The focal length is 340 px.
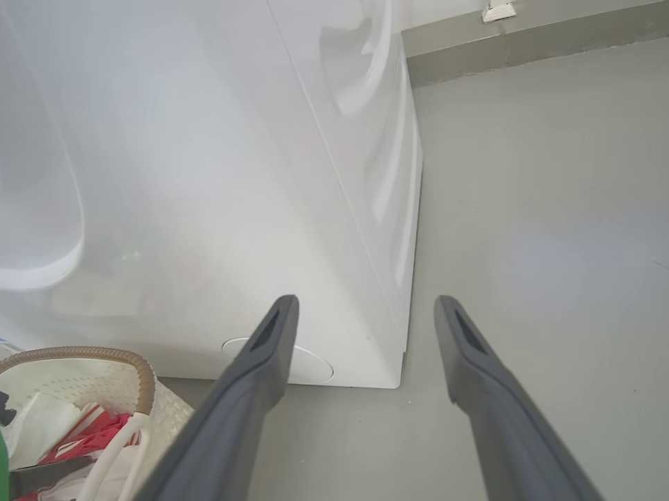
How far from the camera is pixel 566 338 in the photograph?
0.987 feet

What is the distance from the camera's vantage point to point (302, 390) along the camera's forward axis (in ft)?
1.20

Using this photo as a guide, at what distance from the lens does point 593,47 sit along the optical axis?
0.58 meters

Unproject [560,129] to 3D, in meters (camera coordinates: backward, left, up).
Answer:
(-0.484, -0.338, 0.182)

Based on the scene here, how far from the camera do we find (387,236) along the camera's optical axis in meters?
0.29

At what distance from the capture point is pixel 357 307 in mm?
218

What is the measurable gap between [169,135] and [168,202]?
0.131 feet

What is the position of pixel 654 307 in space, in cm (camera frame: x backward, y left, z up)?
(-28.9, -29.3, -5.3)

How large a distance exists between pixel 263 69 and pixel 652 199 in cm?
45.2

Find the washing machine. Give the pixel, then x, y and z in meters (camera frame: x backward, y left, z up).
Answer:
(188,175), at (-0.145, 0.061, 0.032)

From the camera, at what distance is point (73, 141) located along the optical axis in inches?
5.75

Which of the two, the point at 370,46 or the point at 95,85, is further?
the point at 370,46

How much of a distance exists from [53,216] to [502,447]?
0.865 feet

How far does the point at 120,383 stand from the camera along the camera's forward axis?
0.36m

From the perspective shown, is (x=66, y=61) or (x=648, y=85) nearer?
(x=66, y=61)

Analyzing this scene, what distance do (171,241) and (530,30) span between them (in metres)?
0.72

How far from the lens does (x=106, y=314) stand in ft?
0.95
